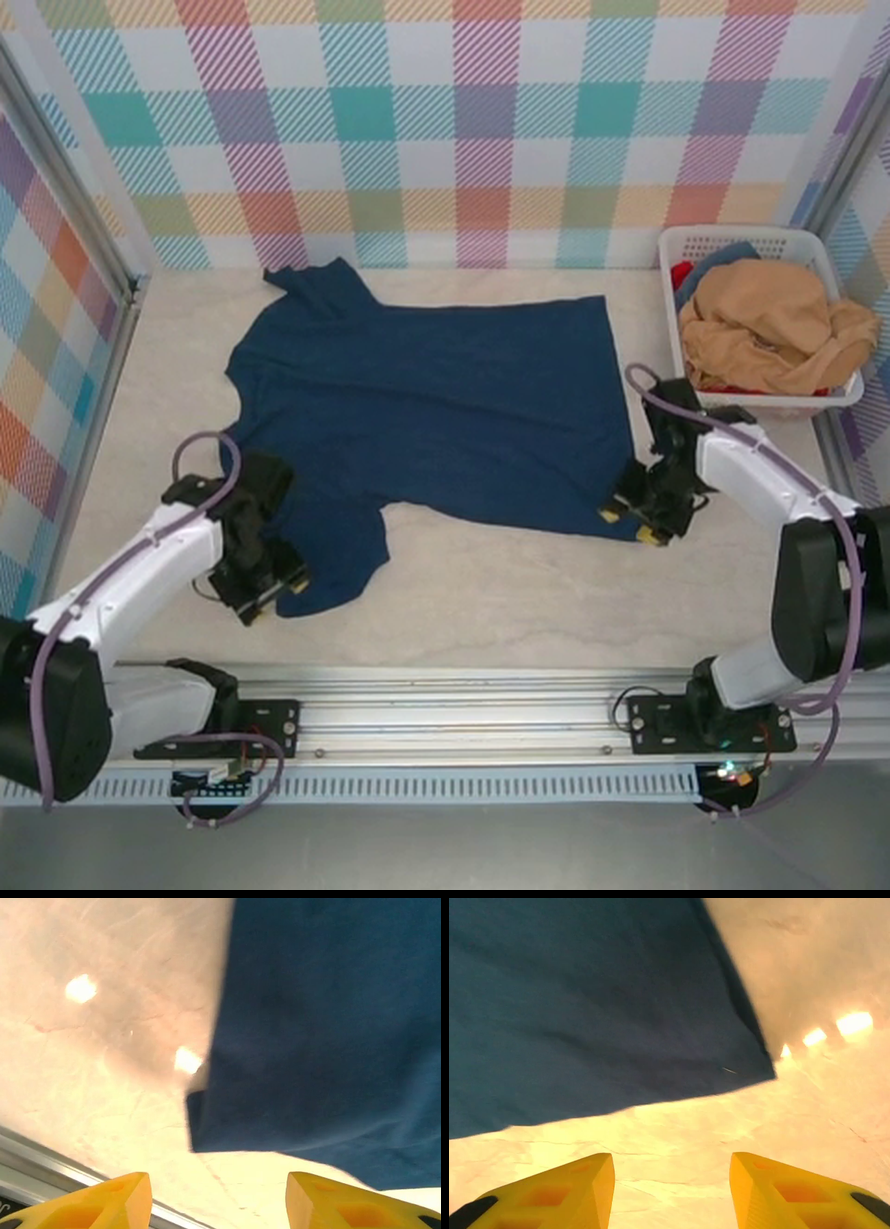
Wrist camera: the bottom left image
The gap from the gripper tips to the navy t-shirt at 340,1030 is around 7.3 centimeters.
